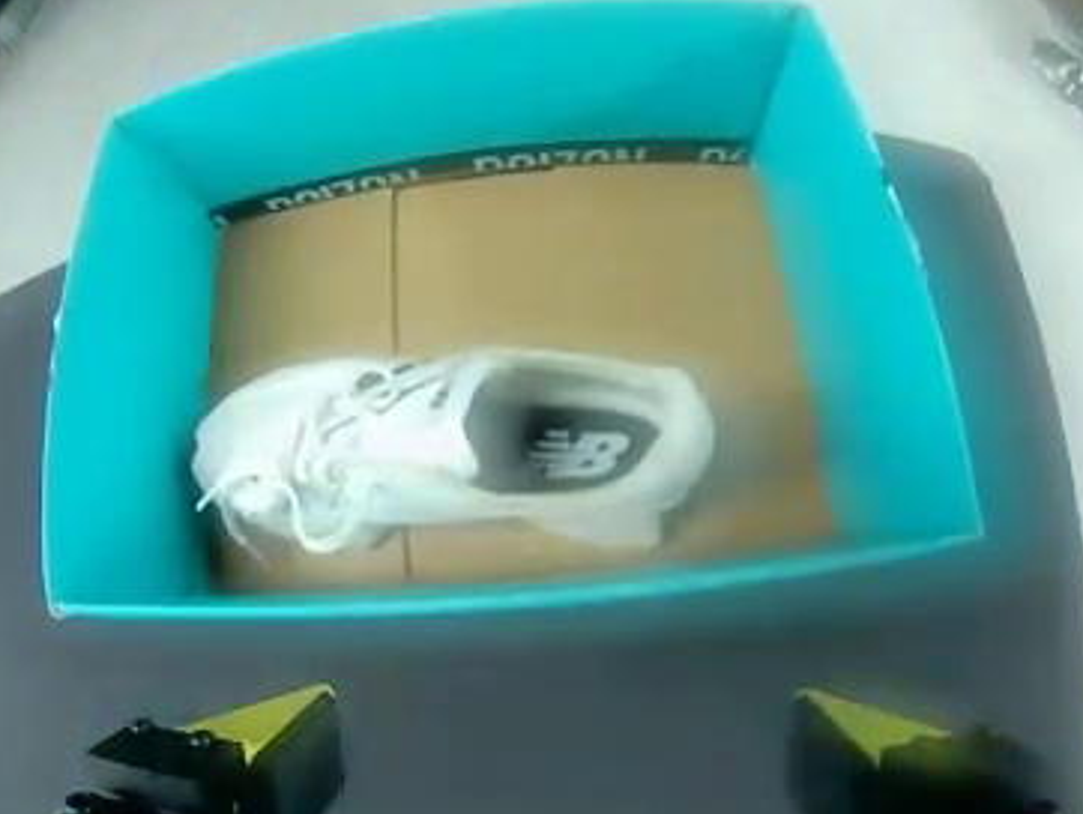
the shoe at (330, 456) physical width (cm):
7.1
